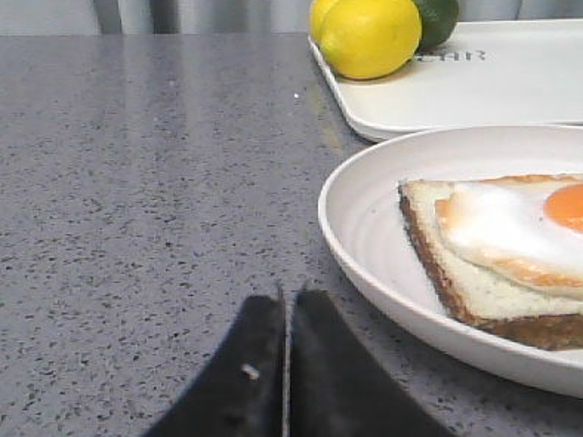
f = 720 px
Work out which of the spot at (571,419) and the spot at (358,188) is closer to the camera.
The spot at (571,419).
Is the gap between the camera and the spot at (514,55) smaller than 100 cm?
Yes.
What's the camera's distance to the spot at (22,329)?
Approx. 26.5 cm.
Give me the range from the camera to the spot at (55,320).
Approx. 26.9 cm.
Which of these two is further from the camera: the spot at (314,185), the spot at (3,397)?
The spot at (314,185).
Estimate the real-world distance between the spot at (314,185) and the spot at (571,419).
Approx. 18.3 cm.
